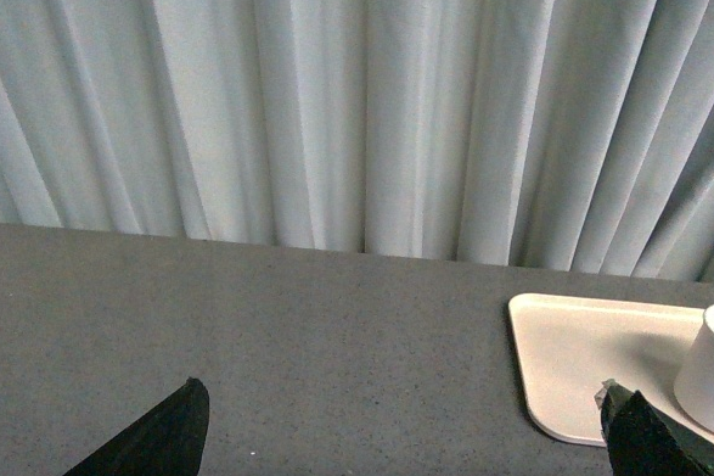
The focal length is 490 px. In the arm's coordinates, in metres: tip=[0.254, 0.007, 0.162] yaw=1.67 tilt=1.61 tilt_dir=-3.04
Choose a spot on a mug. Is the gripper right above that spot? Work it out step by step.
Mug: pixel (710, 385)
Spot straight below the gripper: below the picture
Offset right in the picture ≈ 0.282 m
Offset up in the picture ≈ 0.227 m
Picture right, in the arm's axes = (cos(yaw), sin(yaw)) = (cos(1.67), sin(1.67)) = (-0.099, 0.995)
Picture up, in the arm's axes = (-sin(yaw), cos(yaw)) = (-0.995, -0.099)
Move = offset right × picture right + offset up × picture up = 0.282 × (-0.099, 0.995) + 0.227 × (-0.995, -0.099) = (-0.254, 0.258) m
New position = tip + move = (0.254, 0.007) + (-0.254, 0.258) = (0.000, 0.265) m
Distance to move = √((-0.254)² + 0.258²) = 0.362 m
Lined up (within 0.02 m)? 0.362 ≥ 0.02, so no
